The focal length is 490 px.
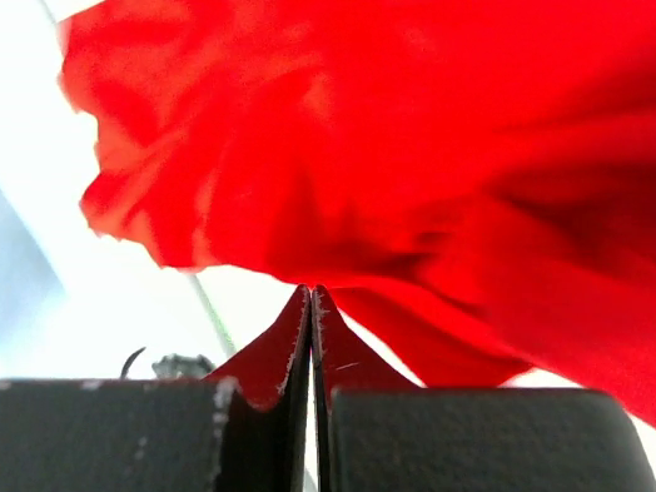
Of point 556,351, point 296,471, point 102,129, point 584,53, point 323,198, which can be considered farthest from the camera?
point 102,129

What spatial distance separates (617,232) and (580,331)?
0.138 ft

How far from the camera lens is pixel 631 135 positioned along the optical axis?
159 millimetres

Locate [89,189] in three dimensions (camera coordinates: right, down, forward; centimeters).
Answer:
(-15.7, -3.7, 31.7)

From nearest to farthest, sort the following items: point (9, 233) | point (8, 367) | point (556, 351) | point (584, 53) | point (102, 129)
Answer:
point (584, 53) < point (556, 351) < point (102, 129) < point (9, 233) < point (8, 367)

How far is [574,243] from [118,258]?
294 mm

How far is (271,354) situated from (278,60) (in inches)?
6.07

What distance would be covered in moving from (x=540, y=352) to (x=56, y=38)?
11.72 inches

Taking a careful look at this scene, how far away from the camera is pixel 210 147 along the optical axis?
0.821 ft

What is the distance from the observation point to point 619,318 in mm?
187

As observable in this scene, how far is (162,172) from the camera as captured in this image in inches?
10.74

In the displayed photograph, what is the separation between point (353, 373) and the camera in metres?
0.08

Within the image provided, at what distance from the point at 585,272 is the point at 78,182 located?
30.7 cm

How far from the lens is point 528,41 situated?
0.16 meters

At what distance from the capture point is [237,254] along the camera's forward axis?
0.861ft

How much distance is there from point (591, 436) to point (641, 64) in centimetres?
15.8

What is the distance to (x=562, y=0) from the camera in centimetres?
15.1

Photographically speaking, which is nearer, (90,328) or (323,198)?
(323,198)

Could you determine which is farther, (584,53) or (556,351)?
(556,351)

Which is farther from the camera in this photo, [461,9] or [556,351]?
[556,351]

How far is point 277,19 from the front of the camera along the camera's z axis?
19.8 centimetres

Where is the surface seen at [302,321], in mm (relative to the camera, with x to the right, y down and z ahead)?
(-6, 17, 112)

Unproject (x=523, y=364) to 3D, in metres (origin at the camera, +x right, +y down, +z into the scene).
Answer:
(0.083, 0.050, 0.209)
